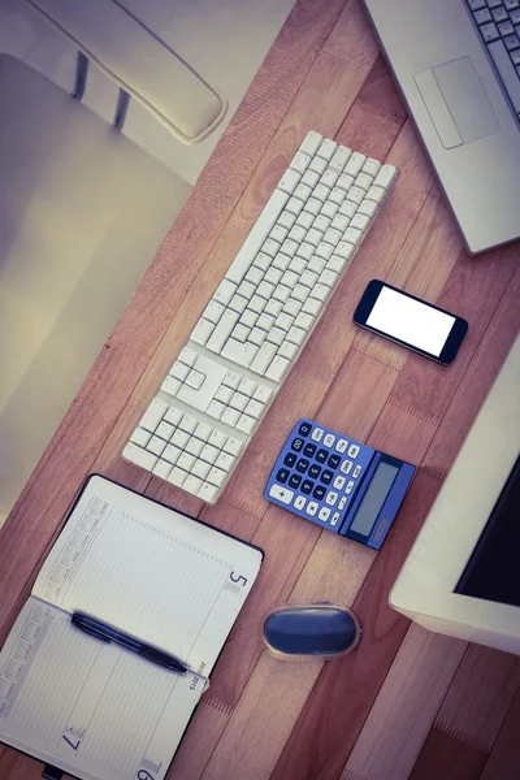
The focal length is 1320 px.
### Before I go further, how long is the blue calculator?
0.5 ft

### How wide is the blue calculator from the gripper's point of view?
0.3 ft

### How far does the black ballpoint pen extend at its longest?
0.4 ft

